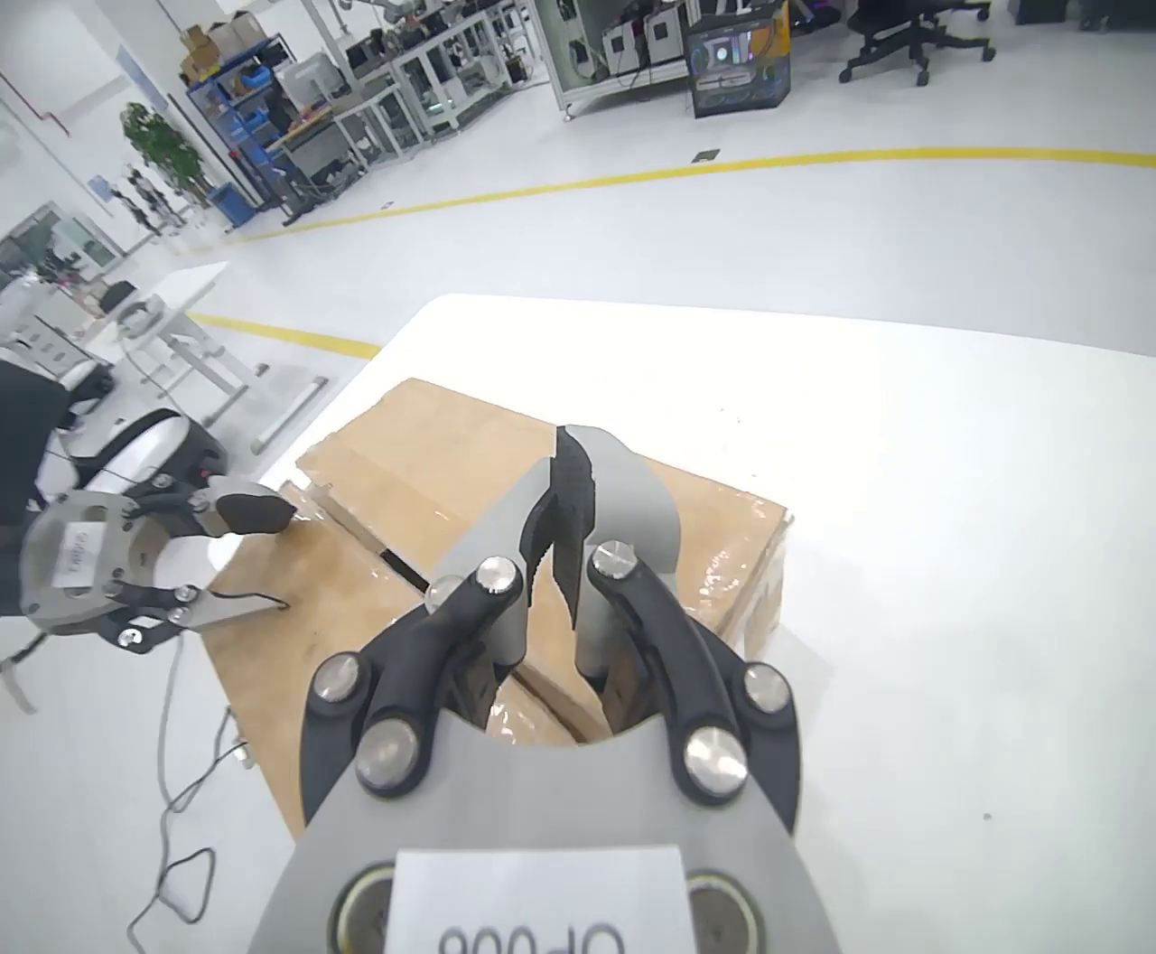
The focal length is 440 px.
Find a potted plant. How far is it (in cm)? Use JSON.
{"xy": [163, 147], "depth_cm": 438.9}
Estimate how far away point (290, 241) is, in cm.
396.3
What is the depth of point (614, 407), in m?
0.49
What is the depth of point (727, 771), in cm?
5.4
